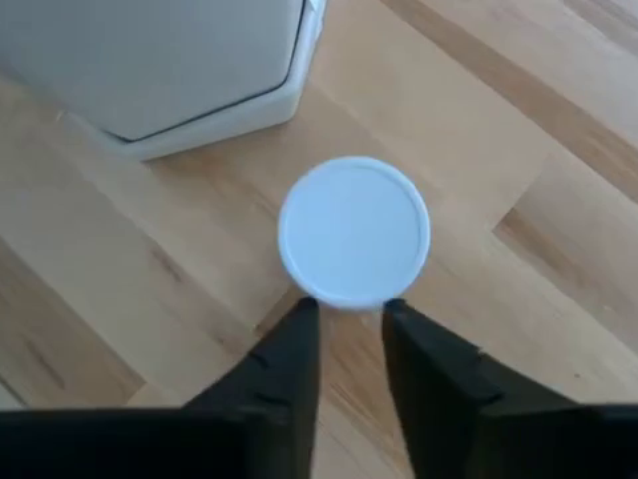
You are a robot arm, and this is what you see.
**2 inches — is the pot located at <149, 67> closer than that to the camera?**
No.

**Find the depth of the bottle located at <356, 229>.**
3.8 inches.

**What's the z-distance of the surface at <523, 217> from the camera?**
6.5 inches.

